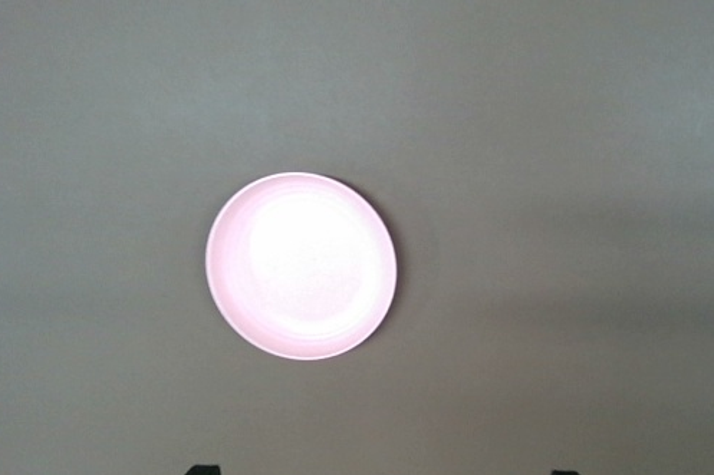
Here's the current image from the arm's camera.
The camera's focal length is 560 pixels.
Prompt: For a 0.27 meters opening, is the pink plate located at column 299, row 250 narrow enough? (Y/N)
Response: Y

